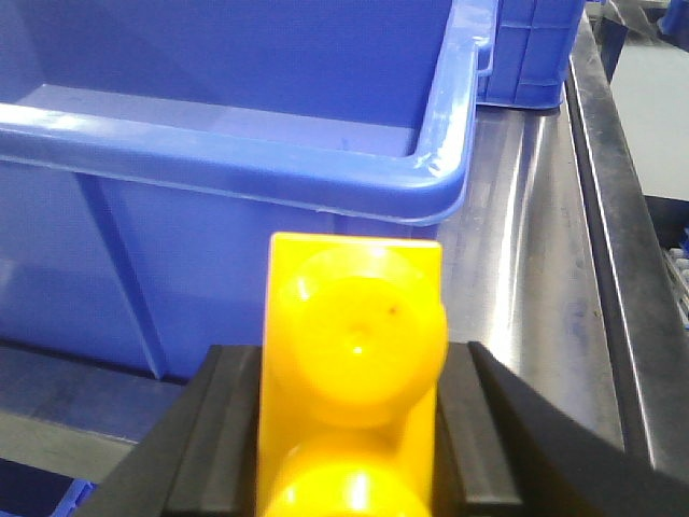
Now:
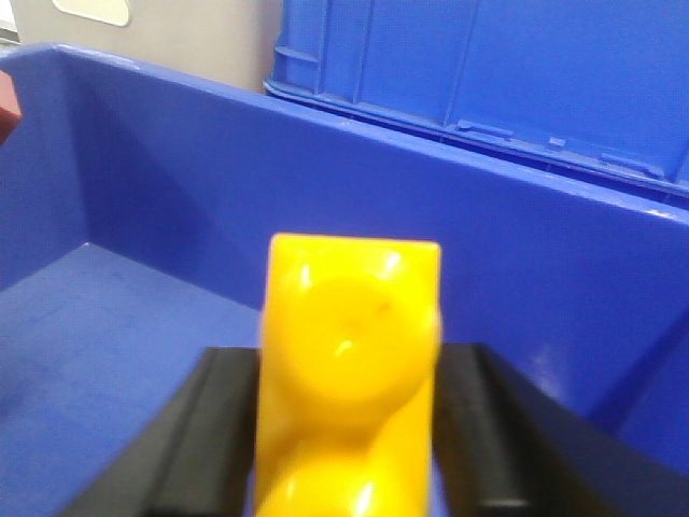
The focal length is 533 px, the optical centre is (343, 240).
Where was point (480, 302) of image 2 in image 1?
[339, 35]
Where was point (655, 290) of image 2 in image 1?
out of view
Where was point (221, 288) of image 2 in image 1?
[158, 89]
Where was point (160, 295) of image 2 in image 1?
[113, 103]
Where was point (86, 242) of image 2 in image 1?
[43, 84]
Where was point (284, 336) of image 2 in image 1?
moved
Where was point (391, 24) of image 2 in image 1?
out of view
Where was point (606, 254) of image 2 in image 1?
out of view
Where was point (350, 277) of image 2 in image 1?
moved
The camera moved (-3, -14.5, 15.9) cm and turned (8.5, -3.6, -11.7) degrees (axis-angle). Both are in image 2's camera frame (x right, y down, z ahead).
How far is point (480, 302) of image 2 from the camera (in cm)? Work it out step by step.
In image 1: (339, 35)
Lens distortion: small
With the camera's turn undone = (339, 35) rotated by (-8.5, 3.6, 11.7) degrees = (404, 127)
Parallax in y = 127 - 302 = -175 px
Pixels from centre = 127 - 240 = -113 px
Depth = (focal length * move down - pixels from centre * move ahead) / parallax = (533 * (-14.5) - (-113) * 15.9) / (-175) = (-7728.5 - (-1796.7)) / (-175) = -5931.8 / (-175) = 33.9 cm
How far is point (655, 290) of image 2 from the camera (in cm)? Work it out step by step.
In image 1: out of view, so can't triangulate
Depth by eye ≈ 29.4 cm
